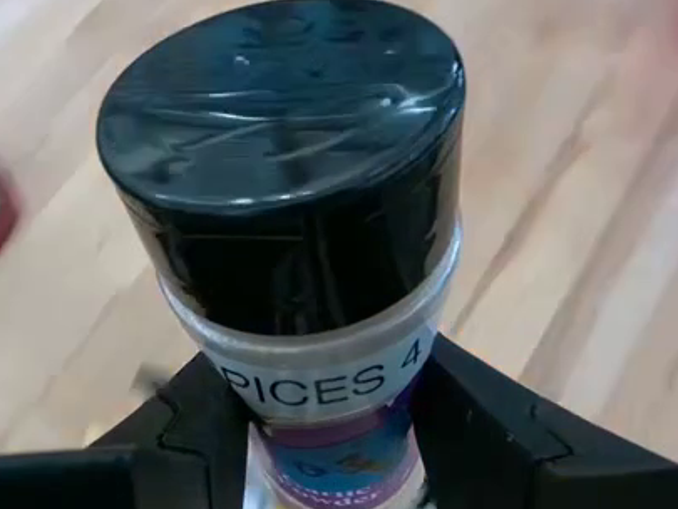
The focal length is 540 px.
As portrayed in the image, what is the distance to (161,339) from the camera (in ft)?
1.090

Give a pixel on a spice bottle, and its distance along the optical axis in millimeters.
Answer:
(285,198), 52 millimeters

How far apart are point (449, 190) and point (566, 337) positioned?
0.986ft

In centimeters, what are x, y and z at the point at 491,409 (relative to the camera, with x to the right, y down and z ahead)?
(2.0, 2.0, 7.4)

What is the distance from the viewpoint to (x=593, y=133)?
380 millimetres

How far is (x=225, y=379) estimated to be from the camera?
79 millimetres

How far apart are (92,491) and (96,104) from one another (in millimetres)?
416

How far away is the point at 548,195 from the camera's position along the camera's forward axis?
1.196ft

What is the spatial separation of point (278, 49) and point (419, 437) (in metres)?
0.069

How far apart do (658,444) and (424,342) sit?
30.0 centimetres

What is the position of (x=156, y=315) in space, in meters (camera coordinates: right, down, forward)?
(-0.117, 0.039, 0.337)

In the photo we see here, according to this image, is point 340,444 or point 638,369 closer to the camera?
point 340,444

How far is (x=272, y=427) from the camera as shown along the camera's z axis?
8.4 cm

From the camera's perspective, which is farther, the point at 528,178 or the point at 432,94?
the point at 528,178

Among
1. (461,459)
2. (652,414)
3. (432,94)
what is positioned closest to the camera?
(432,94)

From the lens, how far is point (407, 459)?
10.3 cm

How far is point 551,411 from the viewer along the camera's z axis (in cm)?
7.4

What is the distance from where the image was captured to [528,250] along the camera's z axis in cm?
35.2
